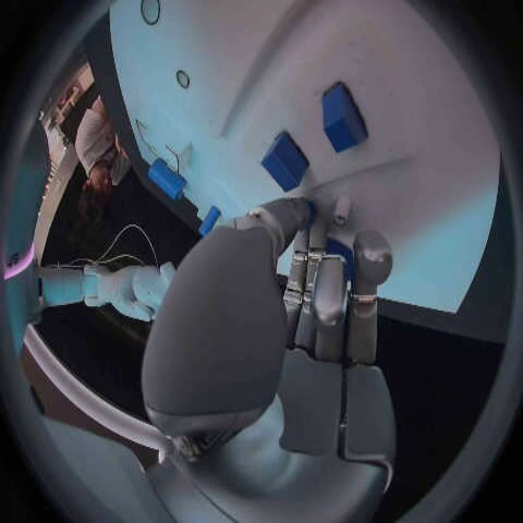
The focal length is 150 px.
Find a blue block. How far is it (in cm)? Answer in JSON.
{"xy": [283, 160], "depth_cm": 6.5}
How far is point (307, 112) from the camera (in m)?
0.053
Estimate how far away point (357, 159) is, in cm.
5.6
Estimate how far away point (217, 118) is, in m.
0.080
